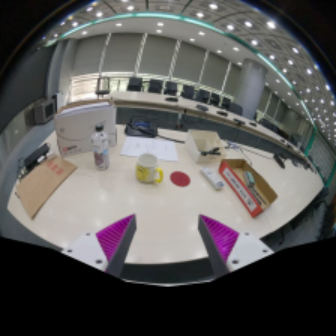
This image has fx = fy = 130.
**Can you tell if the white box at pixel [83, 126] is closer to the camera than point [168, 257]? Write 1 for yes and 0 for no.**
0

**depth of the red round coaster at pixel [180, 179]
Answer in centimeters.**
About 56.7 cm

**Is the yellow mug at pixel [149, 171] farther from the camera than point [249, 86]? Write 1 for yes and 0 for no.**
0

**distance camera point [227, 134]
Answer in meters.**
About 2.800 m

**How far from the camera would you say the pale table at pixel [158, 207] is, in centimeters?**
About 43.1 cm

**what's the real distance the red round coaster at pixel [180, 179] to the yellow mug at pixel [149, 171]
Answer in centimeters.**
About 16.2 cm

